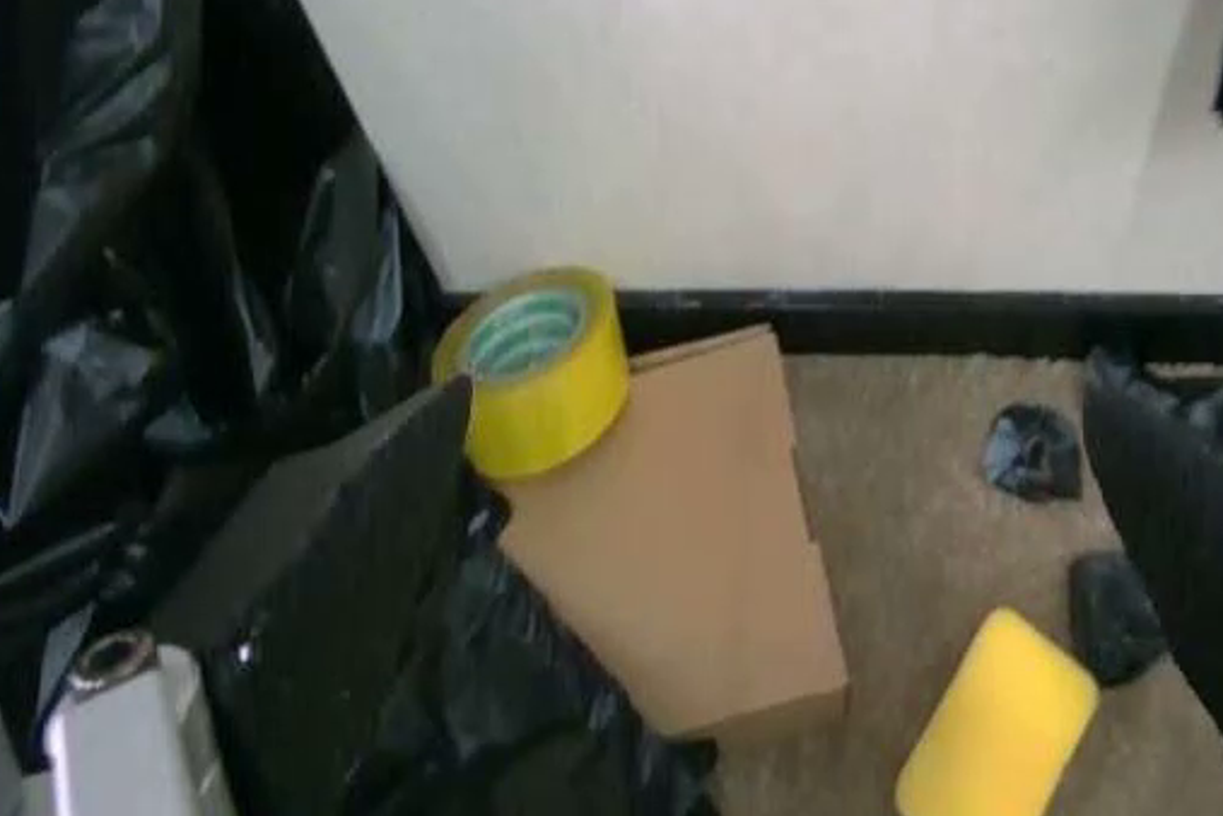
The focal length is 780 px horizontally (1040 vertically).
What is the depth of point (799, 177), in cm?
46.3
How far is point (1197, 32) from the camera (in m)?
0.372
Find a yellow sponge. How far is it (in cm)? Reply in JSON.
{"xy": [999, 749], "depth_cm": 42.7}
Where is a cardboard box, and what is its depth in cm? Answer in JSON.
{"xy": [681, 532], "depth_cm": 47.0}
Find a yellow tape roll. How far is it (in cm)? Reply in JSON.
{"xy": [531, 368], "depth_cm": 46.2}
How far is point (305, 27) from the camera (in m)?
0.422
